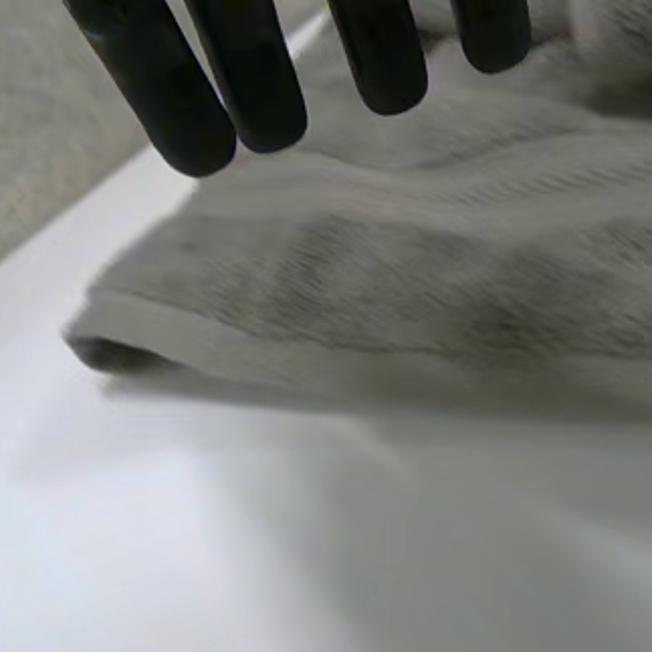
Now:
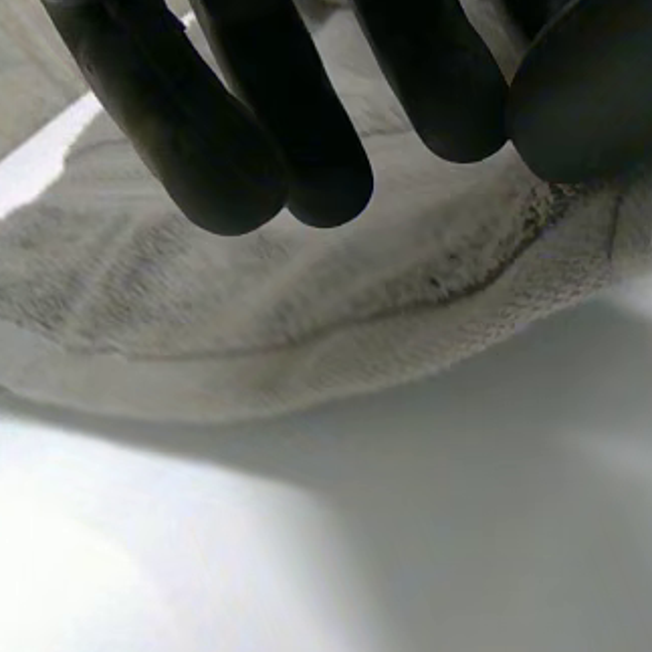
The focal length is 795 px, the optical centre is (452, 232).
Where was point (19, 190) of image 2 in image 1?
[123, 210]
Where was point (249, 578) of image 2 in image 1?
[421, 521]
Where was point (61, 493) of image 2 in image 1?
[222, 461]
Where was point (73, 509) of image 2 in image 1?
[237, 474]
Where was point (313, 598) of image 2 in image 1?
[486, 534]
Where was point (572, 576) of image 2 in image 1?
out of view
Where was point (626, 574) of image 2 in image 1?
out of view
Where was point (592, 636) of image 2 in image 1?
out of view
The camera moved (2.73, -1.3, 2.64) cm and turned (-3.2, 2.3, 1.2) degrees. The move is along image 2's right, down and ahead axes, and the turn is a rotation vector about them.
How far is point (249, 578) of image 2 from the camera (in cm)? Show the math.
Match in image 1: (421, 521)
Lens distortion: small
With the camera's turn undone = (421, 521) rotated by (3.2, -2.3, -1.2) degrees = (395, 473)
Shift in x = 395 - 249 = 146 px
Pixels from centre = 395 - 452 = -57 px
Depth = (focal length × move right - pixels from centre × move ahead) / shift = (795 × 2.73 - (-57) × 2.64) / 146 = (2170.35 - (-150.48)) / 146 = 2320.83 / 146 = 15.9 cm
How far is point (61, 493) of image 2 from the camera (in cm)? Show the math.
Match in image 1: (222, 461)
Lens distortion: small
With the camera's turn undone = (222, 461) rotated by (3.2, -2.3, -1.2) degrees = (195, 421)
Shift in x = 195 - 61 = 134 px
Pixels from centre = 195 - 452 = -257 px
Depth = (focal length × move right - pixels from centre × move ahead) / shift = (795 × 2.73 - (-257) × 2.64) / 134 = (2170.35 - (-678.48)) / 134 = 2848.83 / 134 = 21.3 cm
